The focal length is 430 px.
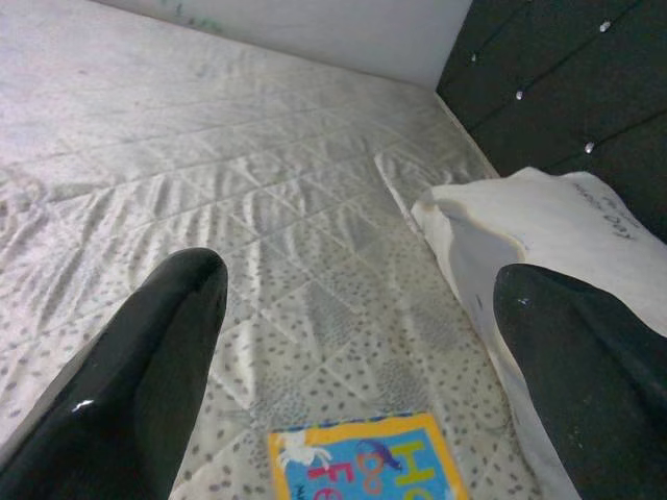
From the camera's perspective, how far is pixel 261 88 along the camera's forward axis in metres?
1.000

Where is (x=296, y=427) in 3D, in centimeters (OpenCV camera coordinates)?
(-4.0, 17.1, 40.6)

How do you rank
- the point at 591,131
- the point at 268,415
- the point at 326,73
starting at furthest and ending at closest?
the point at 326,73 → the point at 591,131 → the point at 268,415

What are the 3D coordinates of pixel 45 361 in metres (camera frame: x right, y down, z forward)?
(-0.271, 0.104, 0.388)

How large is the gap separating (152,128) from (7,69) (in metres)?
0.285

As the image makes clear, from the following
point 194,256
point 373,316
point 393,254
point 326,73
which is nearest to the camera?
point 194,256

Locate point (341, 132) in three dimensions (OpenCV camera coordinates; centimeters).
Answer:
(0.7, -26.3, 94.3)

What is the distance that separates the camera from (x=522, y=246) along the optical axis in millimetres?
545

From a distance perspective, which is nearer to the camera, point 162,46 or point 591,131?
point 591,131

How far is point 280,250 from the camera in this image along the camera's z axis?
594 mm

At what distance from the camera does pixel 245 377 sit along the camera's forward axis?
433mm

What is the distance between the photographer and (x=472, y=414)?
1.598 ft

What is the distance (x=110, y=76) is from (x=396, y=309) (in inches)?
28.66

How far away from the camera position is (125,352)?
0.203 feet

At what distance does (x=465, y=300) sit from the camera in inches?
23.49

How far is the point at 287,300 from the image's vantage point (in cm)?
52.7

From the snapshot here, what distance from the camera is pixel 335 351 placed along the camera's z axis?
0.492m

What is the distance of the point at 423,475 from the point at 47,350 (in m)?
0.379

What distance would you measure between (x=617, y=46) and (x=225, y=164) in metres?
0.719

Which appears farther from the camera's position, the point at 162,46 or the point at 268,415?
the point at 162,46

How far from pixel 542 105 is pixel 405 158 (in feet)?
1.013

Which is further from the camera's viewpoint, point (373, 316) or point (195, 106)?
point (195, 106)

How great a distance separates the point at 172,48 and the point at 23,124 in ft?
1.620
